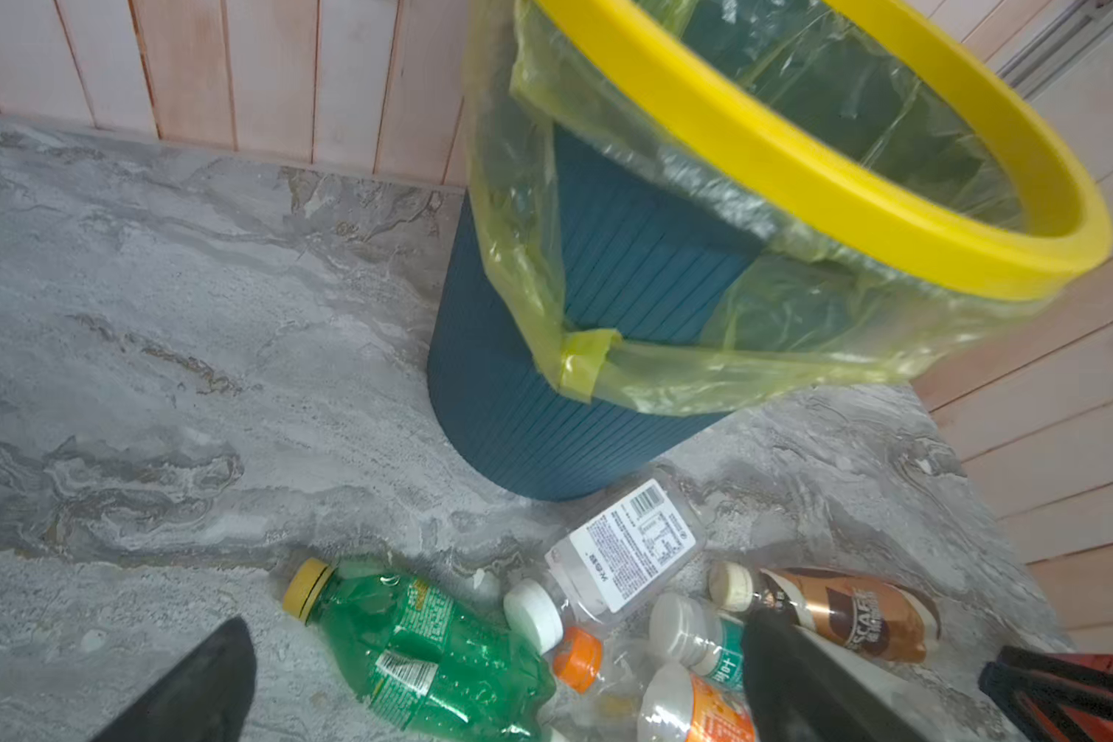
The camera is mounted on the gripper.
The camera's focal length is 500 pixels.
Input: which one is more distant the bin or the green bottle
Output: The green bottle.
